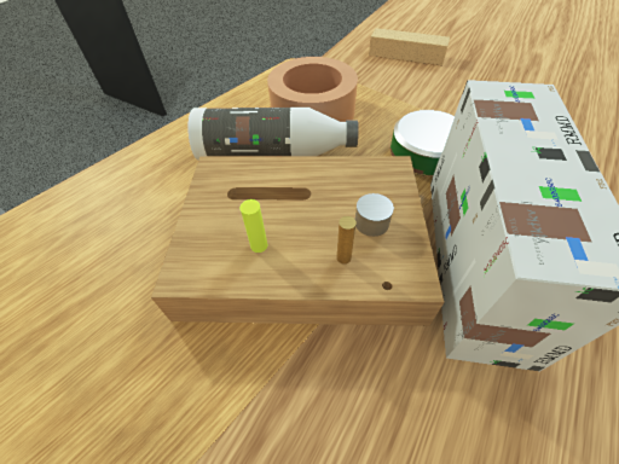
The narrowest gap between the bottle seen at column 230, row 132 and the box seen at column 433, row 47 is 24 cm.
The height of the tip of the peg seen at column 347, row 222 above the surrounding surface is 4 cm.
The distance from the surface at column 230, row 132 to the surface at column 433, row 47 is 37 cm.
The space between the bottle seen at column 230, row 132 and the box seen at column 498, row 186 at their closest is 9 cm.
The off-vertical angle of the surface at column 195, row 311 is 0°.
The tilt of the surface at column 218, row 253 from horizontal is 0°.
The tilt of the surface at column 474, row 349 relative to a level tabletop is 90°.
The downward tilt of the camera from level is 52°.
